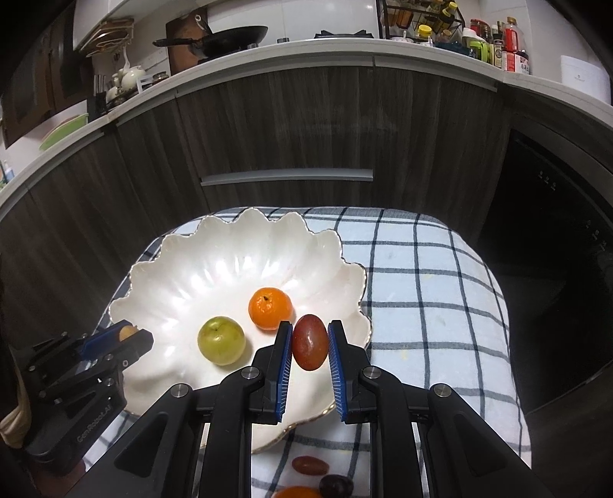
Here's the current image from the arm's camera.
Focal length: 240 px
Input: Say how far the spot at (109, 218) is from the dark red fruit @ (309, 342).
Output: The Euclidean distance from the spot at (109, 218) to the dark red fruit @ (309, 342) measures 992 mm.
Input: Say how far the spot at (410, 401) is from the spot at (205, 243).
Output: The Euclidean distance from the spot at (410, 401) to the spot at (205, 243) measures 303 mm.
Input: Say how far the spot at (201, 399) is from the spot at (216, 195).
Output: The Euclidean distance from the spot at (201, 399) to the spot at (216, 195) measures 815 mm.
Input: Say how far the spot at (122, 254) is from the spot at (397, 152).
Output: The Euclidean distance from the spot at (122, 254) to the spot at (397, 152) measures 1078 mm.
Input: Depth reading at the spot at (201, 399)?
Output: In this image, the depth of the spot at (201, 399) is roughly 65 mm.
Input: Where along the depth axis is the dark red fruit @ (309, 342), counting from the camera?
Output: Measured from the camera, the dark red fruit @ (309, 342) is 108 mm away.
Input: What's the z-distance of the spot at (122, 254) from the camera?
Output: From the viewpoint of this photo, the spot at (122, 254) is 758 mm away.
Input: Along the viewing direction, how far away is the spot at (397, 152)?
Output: The depth of the spot at (397, 152) is 571 mm.
